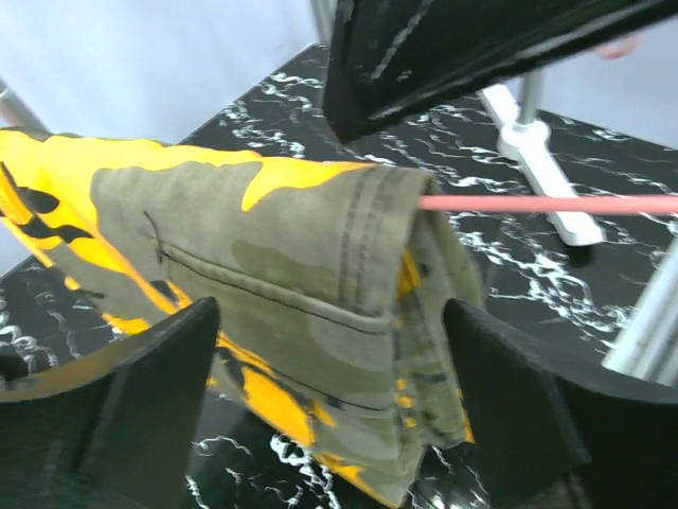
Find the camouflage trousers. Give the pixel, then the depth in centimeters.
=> [318, 276], 13 cm
